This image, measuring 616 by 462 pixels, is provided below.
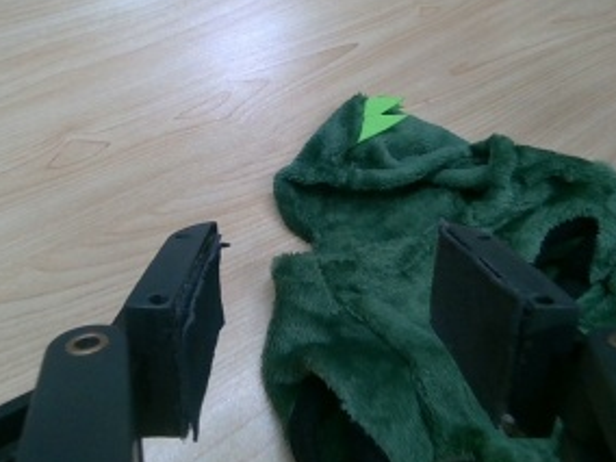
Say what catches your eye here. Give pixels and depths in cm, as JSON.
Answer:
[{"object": "garment", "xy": [382, 209], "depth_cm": 22.7}]

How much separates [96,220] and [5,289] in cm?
4.7

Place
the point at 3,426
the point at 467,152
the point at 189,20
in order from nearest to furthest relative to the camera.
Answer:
the point at 3,426 → the point at 467,152 → the point at 189,20

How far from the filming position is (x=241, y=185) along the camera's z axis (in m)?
0.231

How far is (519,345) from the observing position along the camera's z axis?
0.072 metres

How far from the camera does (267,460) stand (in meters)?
0.165

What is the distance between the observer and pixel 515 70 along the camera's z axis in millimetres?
316

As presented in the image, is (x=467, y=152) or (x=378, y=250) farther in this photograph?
(x=467, y=152)

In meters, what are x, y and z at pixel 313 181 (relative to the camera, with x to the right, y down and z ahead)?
(0.002, -0.023, 0.218)

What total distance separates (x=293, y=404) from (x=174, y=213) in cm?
10.3

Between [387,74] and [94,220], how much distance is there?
7.60 inches

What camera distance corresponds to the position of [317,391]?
0.532 feet

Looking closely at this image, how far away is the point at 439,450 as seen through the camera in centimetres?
15.6

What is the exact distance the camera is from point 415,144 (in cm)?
23.7

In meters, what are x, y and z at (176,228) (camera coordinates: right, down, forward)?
(-0.060, -0.001, 0.211)

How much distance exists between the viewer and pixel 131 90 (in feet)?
0.841

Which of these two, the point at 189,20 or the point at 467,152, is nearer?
the point at 467,152

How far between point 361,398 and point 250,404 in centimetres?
4.8
